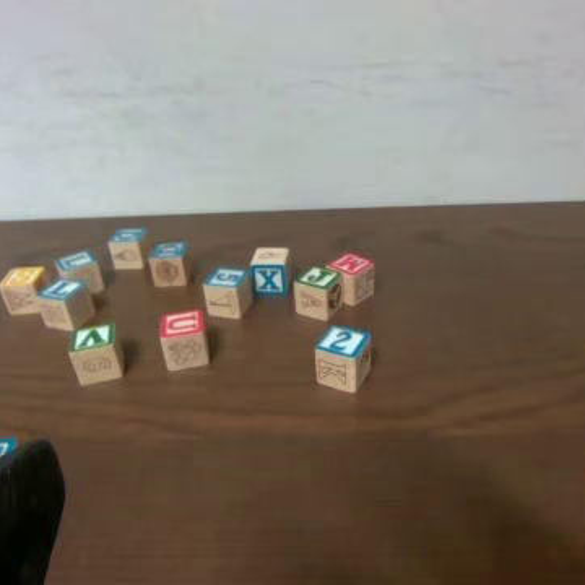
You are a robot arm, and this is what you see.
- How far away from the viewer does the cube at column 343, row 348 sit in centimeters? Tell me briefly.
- The cube at column 343, row 348 sits about 34.4 centimetres away.
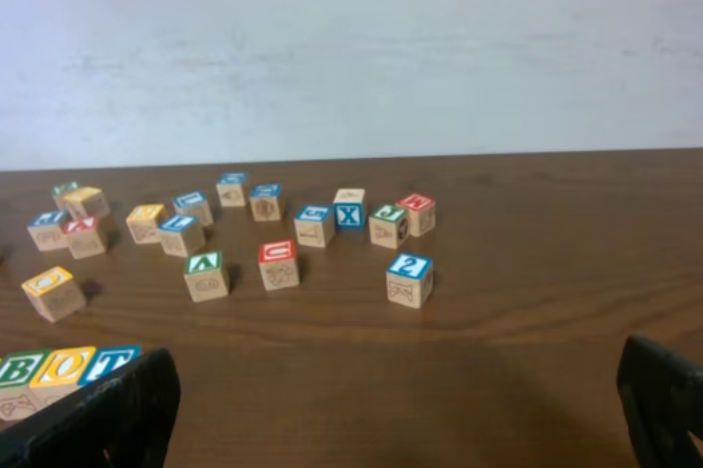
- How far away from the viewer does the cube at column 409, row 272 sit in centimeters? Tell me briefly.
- The cube at column 409, row 272 sits about 34.4 centimetres away.
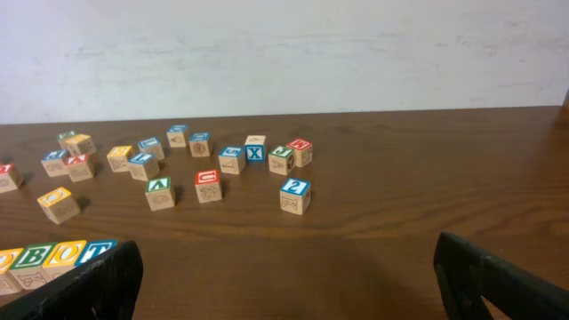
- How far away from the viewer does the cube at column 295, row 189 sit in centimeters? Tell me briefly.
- The cube at column 295, row 189 sits about 34.5 centimetres away.
